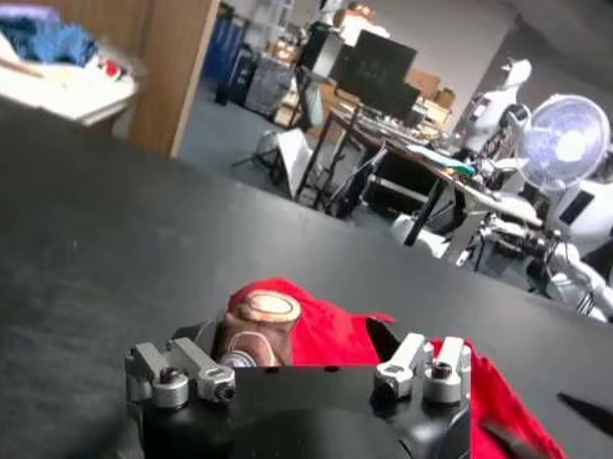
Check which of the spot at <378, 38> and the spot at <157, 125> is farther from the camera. spot at <378, 38>
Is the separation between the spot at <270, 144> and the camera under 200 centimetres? No
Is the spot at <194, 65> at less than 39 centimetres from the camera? No
